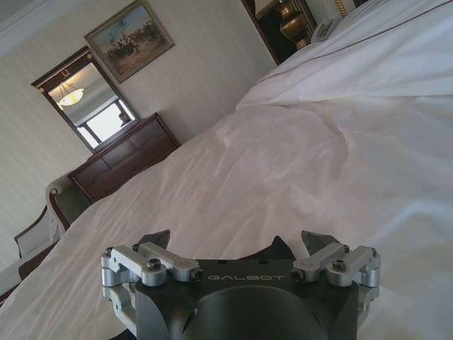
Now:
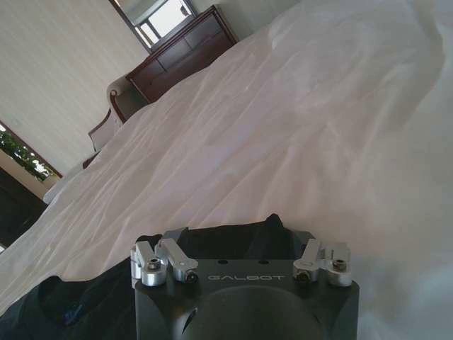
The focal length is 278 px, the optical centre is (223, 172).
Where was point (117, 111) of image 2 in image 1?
[56, 210]
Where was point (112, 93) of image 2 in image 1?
[52, 192]
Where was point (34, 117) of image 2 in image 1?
out of view
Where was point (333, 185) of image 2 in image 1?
[307, 216]
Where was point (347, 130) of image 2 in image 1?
[306, 186]
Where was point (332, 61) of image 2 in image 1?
[280, 150]
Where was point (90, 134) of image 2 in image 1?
[16, 238]
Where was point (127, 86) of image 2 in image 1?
[69, 184]
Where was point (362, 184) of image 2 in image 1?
[325, 210]
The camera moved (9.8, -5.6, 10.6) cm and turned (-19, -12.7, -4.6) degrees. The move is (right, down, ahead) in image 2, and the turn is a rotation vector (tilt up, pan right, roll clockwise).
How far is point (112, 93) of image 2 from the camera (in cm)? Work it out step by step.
Same point in image 1: (52, 192)
Lens distortion: small
Without the rotation = (52, 192) rotated by (19, 12.7, 4.6) degrees = (126, 90)
Disparity in x = 126 - 112 = 14 px
Pixels from centre = 126 - 223 = -97 px
Depth = (focal length * move right - pixels from centre * move ahead) / disparity = (278 * 9.8 - (-97) * 10.6) / 14 = (2724.4 - (-1028.2)) / 14 = 3752.6 / 14 = 268.0 cm
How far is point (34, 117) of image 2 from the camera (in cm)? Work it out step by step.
Same point in image 1: out of view, so can't triangulate
Depth by eye: about 364.4 cm
